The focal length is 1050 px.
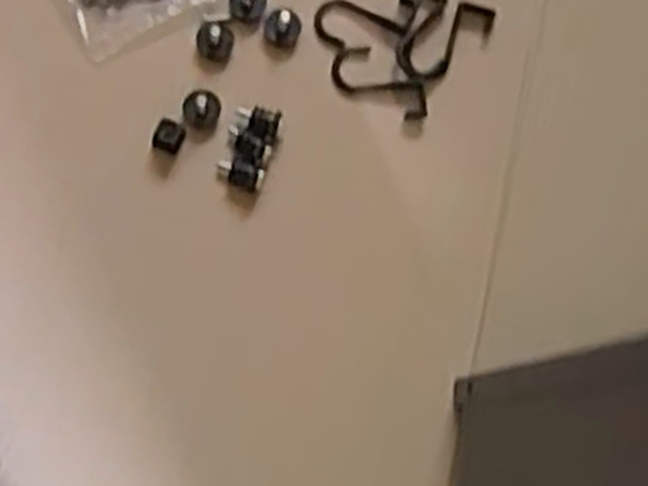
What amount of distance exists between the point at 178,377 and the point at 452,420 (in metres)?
0.144

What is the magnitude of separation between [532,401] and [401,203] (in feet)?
0.415

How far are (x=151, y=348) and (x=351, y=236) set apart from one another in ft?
0.404

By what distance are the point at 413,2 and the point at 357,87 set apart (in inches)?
2.38

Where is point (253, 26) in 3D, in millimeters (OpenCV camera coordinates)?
(-39, -121, 583)

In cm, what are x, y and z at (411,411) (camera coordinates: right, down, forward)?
(4.5, 8.8, 55.7)

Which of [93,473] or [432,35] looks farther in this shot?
[432,35]

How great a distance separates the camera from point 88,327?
54.7 centimetres

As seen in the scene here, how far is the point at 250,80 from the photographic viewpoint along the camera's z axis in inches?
22.84

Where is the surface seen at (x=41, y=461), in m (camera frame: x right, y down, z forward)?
(-0.146, 0.113, 0.536)

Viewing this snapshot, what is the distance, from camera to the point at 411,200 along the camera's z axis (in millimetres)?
580

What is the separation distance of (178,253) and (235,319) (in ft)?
0.154

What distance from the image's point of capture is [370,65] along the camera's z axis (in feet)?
1.948

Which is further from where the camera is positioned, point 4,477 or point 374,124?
point 374,124

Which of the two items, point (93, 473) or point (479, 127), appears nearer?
point (93, 473)

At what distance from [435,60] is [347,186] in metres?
0.089

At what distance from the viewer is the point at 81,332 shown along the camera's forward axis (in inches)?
21.51

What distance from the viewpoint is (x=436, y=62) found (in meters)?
0.596

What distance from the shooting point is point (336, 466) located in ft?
1.811

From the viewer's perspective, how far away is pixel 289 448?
551 mm

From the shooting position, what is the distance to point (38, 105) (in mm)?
563
